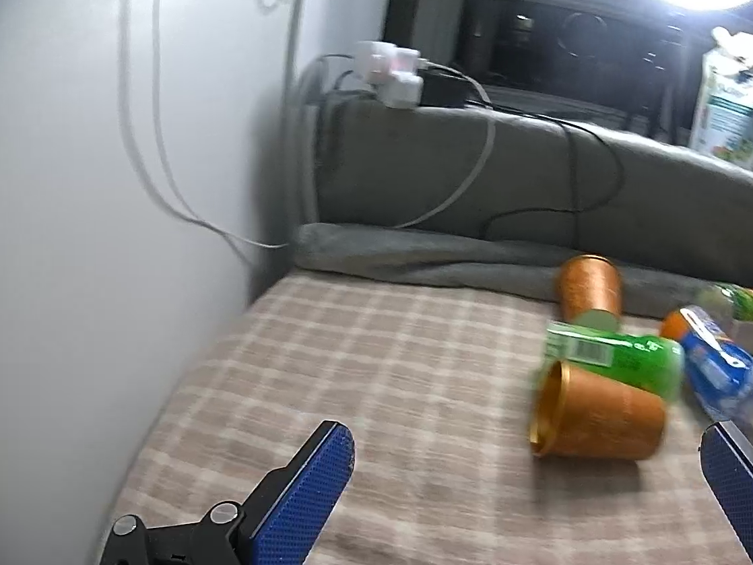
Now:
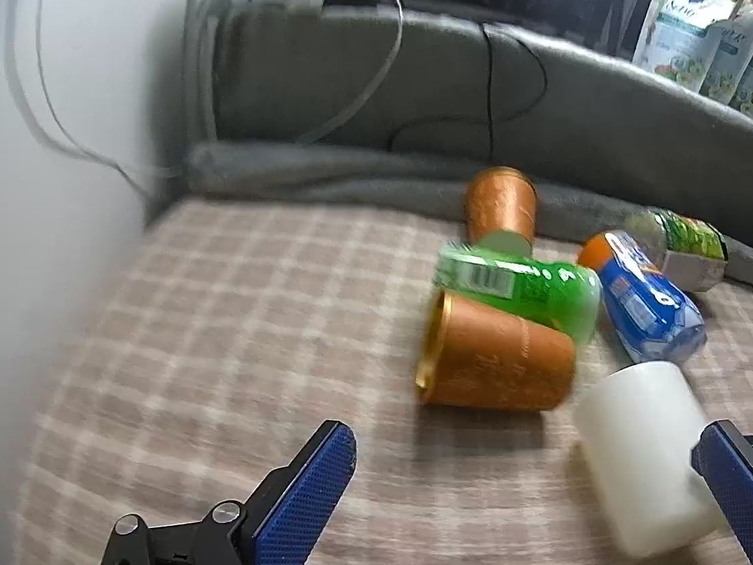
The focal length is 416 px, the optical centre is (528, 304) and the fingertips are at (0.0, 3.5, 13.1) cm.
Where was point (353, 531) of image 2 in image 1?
[483, 559]
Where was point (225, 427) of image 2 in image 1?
[361, 474]
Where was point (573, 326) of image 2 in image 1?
[662, 389]
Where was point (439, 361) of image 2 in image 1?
[560, 418]
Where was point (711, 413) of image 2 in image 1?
out of view
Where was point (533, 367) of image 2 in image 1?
[634, 422]
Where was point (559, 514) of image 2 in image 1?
[655, 543]
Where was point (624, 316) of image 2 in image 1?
[701, 379]
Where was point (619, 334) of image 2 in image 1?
[697, 395]
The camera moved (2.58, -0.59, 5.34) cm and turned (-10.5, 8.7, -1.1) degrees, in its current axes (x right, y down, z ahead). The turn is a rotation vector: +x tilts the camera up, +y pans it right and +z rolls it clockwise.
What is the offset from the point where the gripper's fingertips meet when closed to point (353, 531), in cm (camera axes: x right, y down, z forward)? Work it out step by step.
Match in image 1: (483, 559)
Lens distortion: too large to triangulate
Estimated depth ≈ 17.1 cm
Right of the camera ≈ -8.7 cm
Down from the camera ≈ 11.3 cm
From the fingertips = (right, down, depth) - fingertips = (-8.7, 11.3, 17.1) - (0.0, 3.5, 13.1) = (-8.7, 7.8, 4.0) cm
Between the fingers? no
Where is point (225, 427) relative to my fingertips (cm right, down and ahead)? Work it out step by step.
Match in image 1: (361, 474)
Lens distortion: too large to triangulate
Estimated depth ≈ 18.4 cm
Right of the camera ≈ -17.3 cm
Down from the camera ≈ 7.1 cm
From the fingertips = (right, down, depth) - fingertips = (-17.3, 7.1, 18.4) - (0.0, 3.5, 13.1) = (-17.3, 3.6, 5.3) cm
Between the fingers? no
